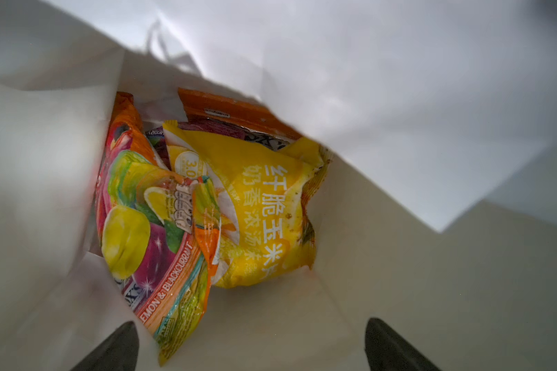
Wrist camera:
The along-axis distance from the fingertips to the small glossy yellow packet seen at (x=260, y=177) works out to 9.3 centimeters.
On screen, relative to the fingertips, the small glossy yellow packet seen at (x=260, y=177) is higher.
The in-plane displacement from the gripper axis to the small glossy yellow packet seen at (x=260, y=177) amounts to 0.9 centimeters right and 2.3 centimeters up.
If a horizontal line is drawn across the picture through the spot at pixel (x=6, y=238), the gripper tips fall below it.
